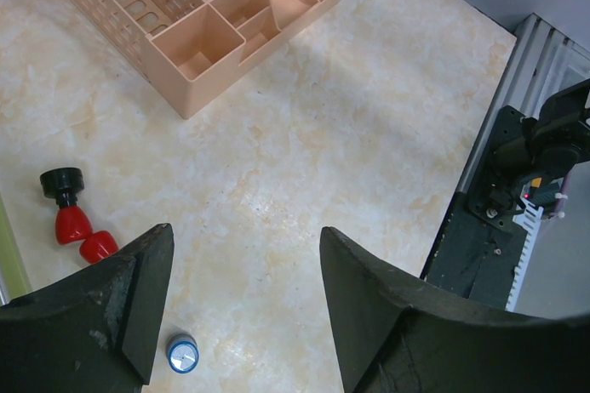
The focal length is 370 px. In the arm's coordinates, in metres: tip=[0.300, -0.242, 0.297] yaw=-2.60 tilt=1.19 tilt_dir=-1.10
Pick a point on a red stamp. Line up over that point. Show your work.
Red stamp: at (77, 227)
Going straight down, the gripper lands at: (200, 281)
Gap right in the picture ≈ -0.129 m
Gap up in the picture ≈ 0.048 m
Picture right, in the arm's axes = (cos(yaw), sin(yaw)) = (cos(-2.60), sin(-2.60)) = (-0.857, -0.516)
Picture up, in the arm's axes = (-sin(yaw), cos(yaw)) = (0.516, -0.857)
Move = gap right · picture right + gap up · picture up = -0.129 · (-0.857, -0.516) + 0.048 · (0.516, -0.857) = (0.135, 0.025) m
New position = tip + move = (0.300, -0.242) + (0.135, 0.025) = (0.435, -0.217) m
Distance to move = √(0.135² + 0.025²) = 0.137 m
Lined up to begin with (within 0.02 m)? 0.137 ≥ 0.02, so no
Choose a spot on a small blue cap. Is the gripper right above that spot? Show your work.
Small blue cap: at (181, 353)
Going straight down, the gripper lands at: (200, 281)
Gap right in the picture ≈ -0.018 m
Gap up in the picture ≈ -0.067 m
Picture right, in the arm's axes = (cos(yaw), sin(yaw)) = (cos(-2.60), sin(-2.60)) = (-0.857, -0.516)
Picture up, in the arm's axes = (-sin(yaw), cos(yaw)) = (0.516, -0.857)
Move = gap right · picture right + gap up · picture up = -0.018 · (-0.857, -0.516) + (-0.067) · (0.516, -0.857) = (-0.019, 0.067) m
New position = tip + move = (0.300, -0.242) + (-0.019, 0.067) = (0.281, -0.175) m
Distance to move = √((-0.019)² + 0.067²) = 0.070 m
Lined up (within 0.02 m)? 0.070 ≥ 0.02, so no
